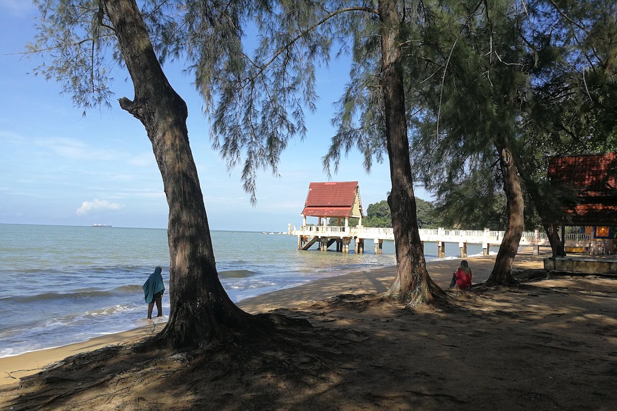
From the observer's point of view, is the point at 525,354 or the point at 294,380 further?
the point at 525,354

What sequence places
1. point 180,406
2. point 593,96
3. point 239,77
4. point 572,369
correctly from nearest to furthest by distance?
point 180,406
point 572,369
point 239,77
point 593,96

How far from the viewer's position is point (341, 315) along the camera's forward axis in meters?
7.16

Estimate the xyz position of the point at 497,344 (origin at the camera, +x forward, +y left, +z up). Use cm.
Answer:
(530, -229, -168)

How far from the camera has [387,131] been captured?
828 cm

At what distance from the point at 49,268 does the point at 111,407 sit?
22439mm

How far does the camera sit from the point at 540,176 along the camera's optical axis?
16.3 meters

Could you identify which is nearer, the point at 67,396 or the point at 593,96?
the point at 67,396

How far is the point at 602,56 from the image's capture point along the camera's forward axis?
877cm

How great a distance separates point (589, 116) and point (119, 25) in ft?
36.3

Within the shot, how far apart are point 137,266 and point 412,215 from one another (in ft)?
71.4

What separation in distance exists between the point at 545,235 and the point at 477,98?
33057 millimetres

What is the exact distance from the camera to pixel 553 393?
3.61 m

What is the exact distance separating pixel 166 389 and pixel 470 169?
9.92m

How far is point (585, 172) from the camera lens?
544 inches

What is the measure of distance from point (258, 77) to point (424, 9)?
12.0ft

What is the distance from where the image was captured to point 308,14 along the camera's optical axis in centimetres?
782

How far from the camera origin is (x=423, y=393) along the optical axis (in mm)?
3699

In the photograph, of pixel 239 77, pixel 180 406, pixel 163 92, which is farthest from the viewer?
pixel 239 77

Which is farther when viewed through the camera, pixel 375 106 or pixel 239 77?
pixel 375 106

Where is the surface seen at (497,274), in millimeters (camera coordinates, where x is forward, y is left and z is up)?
(11070, -4764, -1744)

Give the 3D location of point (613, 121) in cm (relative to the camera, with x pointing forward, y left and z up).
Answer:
(870, -604, 166)

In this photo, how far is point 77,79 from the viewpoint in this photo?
7.29 meters
